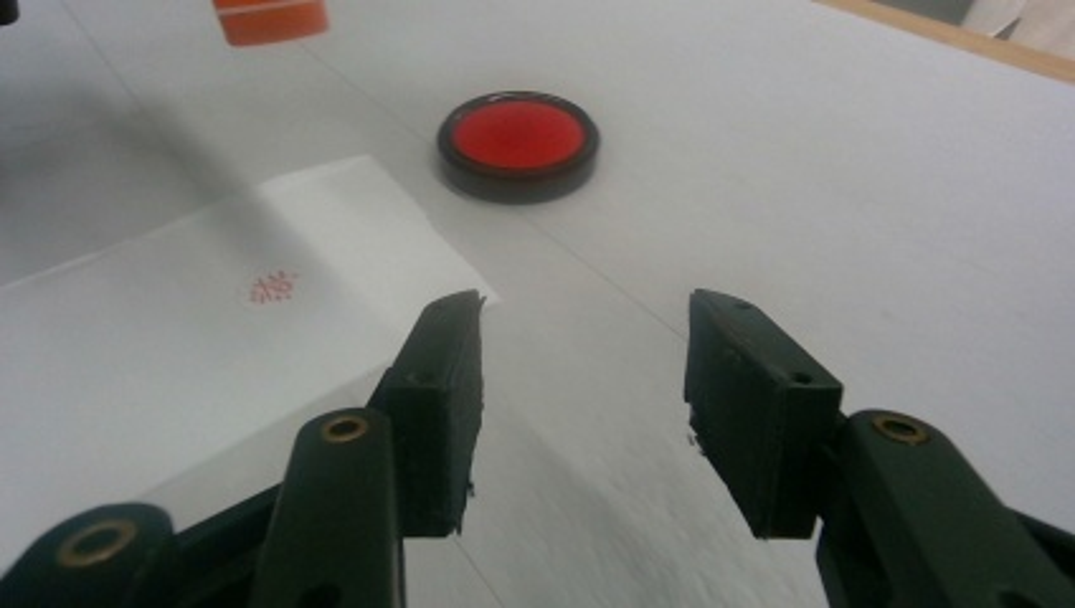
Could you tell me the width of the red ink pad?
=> approximately 6.4 cm
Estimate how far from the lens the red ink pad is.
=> approximately 22.7 cm
